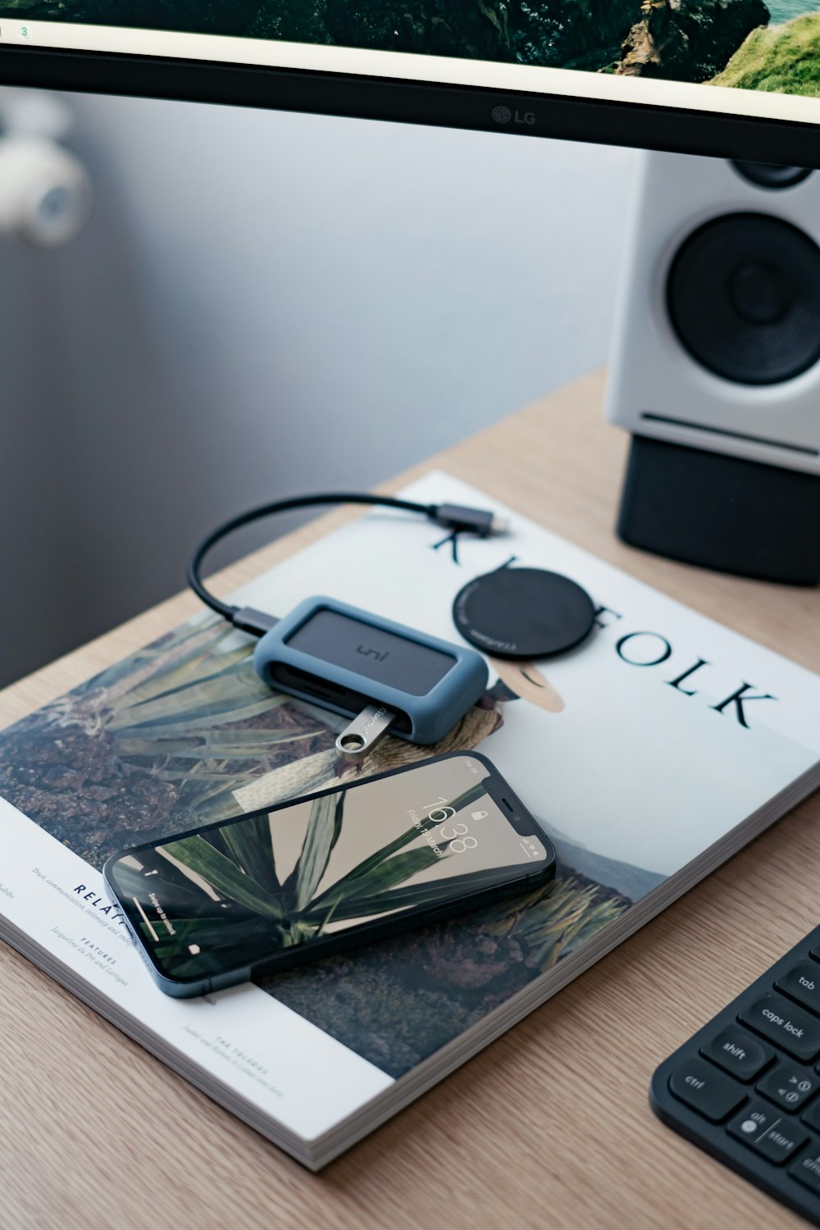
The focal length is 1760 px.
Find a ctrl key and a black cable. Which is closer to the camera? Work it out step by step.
Ctrl key: at (706, 1090), depth ≈ 50.5 cm
Black cable: at (294, 502), depth ≈ 68.9 cm
Depths: 50.5 < 68.9
Closer: ctrl key
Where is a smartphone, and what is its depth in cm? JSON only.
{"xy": [325, 873], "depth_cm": 53.5}
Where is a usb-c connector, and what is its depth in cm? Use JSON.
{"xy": [470, 521], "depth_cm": 67.8}
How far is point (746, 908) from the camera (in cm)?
55.8
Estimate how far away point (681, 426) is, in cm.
65.8
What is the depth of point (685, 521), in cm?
67.4
